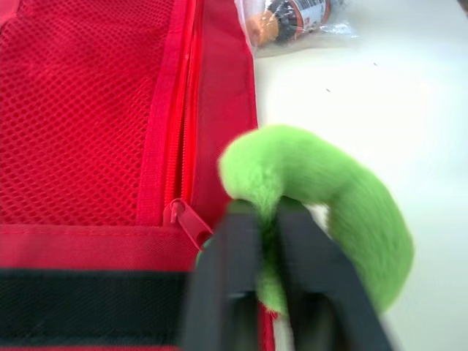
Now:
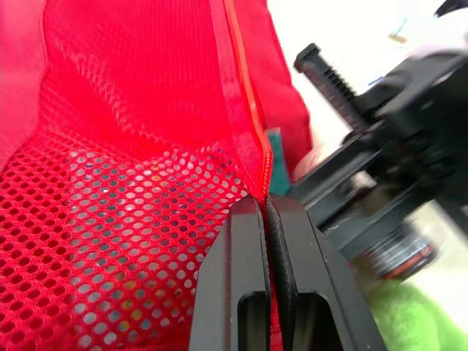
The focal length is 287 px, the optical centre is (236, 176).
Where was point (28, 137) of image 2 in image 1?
out of view
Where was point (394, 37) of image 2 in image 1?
out of view
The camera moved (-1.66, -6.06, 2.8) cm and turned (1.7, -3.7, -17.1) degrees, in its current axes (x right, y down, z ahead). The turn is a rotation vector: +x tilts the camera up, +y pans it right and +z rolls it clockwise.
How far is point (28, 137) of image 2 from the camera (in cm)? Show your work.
In image 1: out of view, so can't triangulate
Depth by eye ~ 11.9 cm
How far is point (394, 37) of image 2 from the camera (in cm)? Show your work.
In image 1: out of view, so can't triangulate
Depth by eye ~ 24.4 cm
